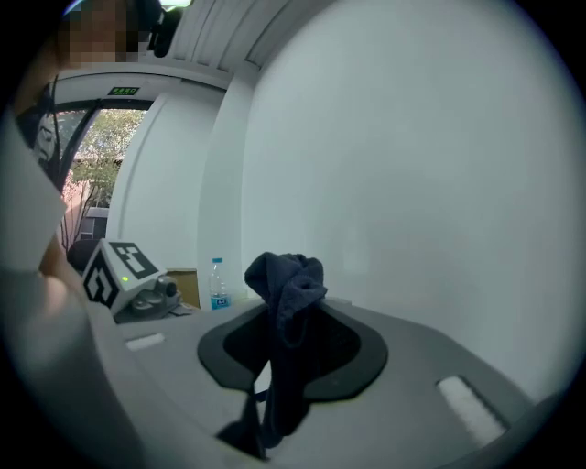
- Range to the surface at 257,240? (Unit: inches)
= 18.7
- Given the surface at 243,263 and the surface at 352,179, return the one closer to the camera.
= surface at 352,179
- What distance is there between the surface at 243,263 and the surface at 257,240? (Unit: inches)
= 6.9
